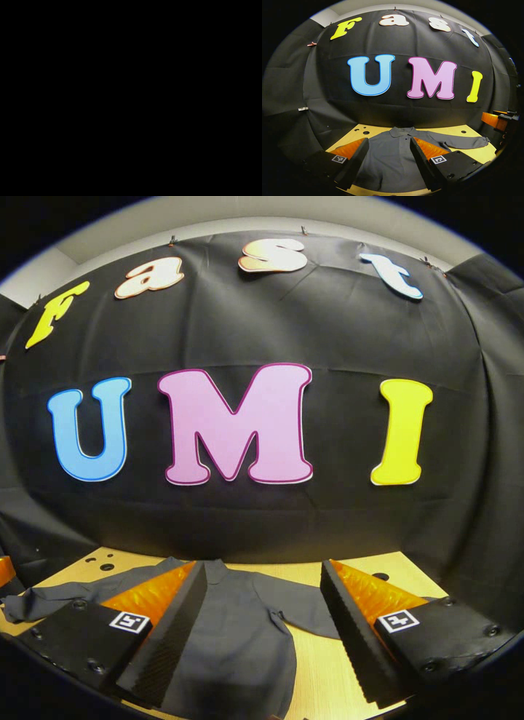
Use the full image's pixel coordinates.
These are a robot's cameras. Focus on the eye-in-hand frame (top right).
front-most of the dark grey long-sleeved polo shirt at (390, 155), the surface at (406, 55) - The dark grey long-sleeved polo shirt at (390, 155).
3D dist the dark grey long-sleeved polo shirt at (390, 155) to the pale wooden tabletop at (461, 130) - 63.9cm.
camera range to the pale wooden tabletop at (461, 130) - 53.6cm.
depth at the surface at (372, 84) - 57.4cm.
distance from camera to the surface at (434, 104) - 56.7cm.
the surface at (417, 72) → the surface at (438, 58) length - 19.7cm.
